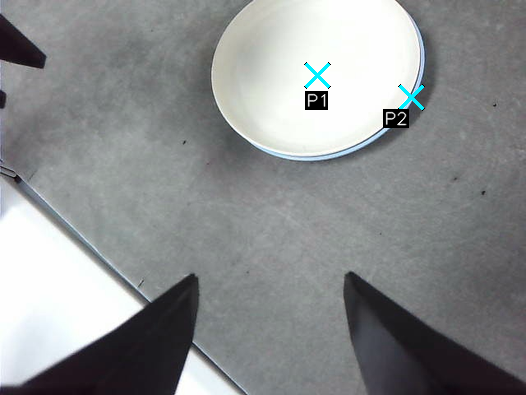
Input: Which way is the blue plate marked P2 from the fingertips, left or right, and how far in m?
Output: 0.125 metres to the right
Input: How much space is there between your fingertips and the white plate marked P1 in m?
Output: 0.311 metres
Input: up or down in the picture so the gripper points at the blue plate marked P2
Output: up
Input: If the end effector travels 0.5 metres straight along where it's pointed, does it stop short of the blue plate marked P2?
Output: no
